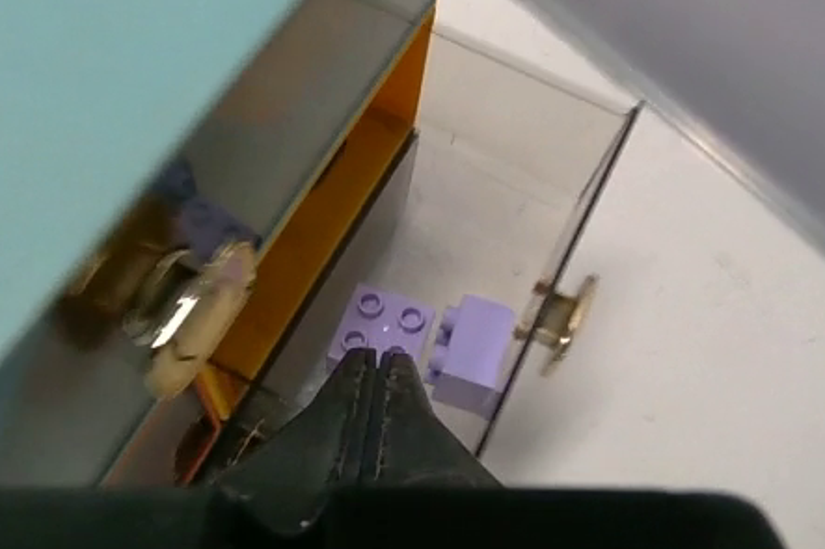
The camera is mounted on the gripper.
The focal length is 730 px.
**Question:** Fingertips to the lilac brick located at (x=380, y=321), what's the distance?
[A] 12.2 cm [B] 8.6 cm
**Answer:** [A]

